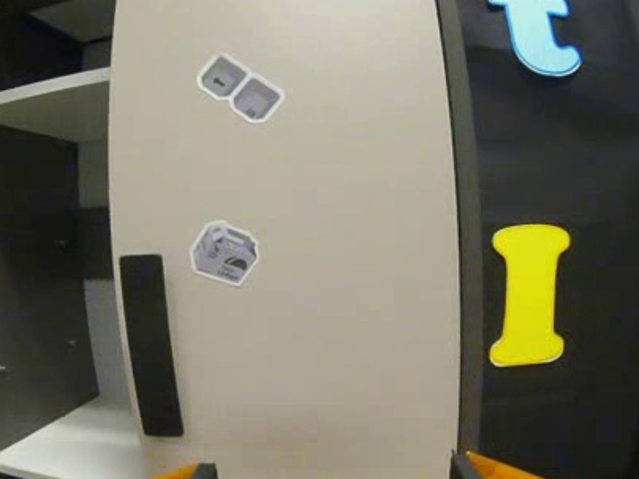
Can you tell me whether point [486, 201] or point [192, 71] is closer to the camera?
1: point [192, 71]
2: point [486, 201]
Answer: 1
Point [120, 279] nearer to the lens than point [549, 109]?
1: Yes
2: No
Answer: 1
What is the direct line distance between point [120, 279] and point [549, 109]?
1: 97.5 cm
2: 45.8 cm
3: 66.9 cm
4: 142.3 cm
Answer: 1
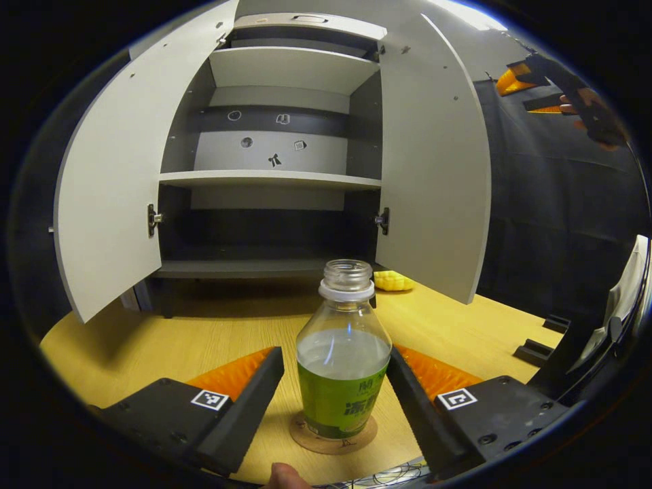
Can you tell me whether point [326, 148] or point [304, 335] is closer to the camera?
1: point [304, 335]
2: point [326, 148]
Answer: 1
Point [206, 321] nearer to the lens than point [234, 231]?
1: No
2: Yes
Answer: 2
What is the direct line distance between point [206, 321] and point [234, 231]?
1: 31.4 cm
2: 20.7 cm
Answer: 1
